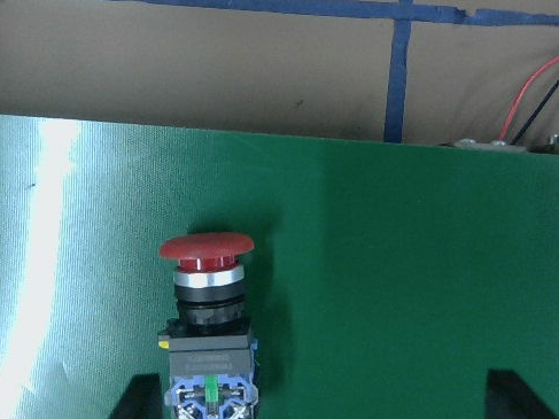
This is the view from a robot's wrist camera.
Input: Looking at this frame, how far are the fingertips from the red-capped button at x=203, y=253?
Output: 77 millimeters
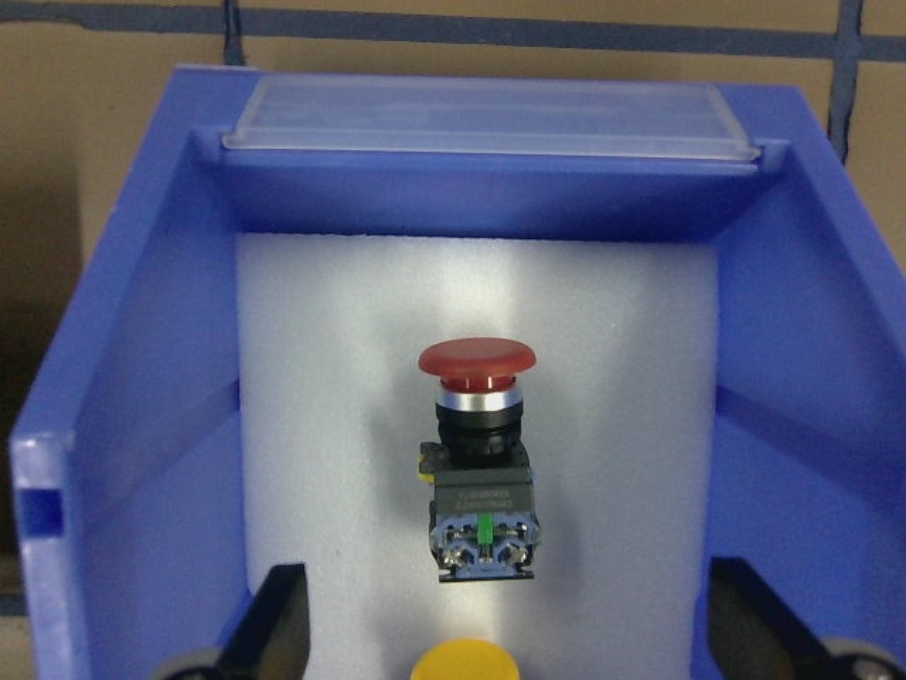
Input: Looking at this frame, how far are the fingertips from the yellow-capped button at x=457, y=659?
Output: 100 millimeters
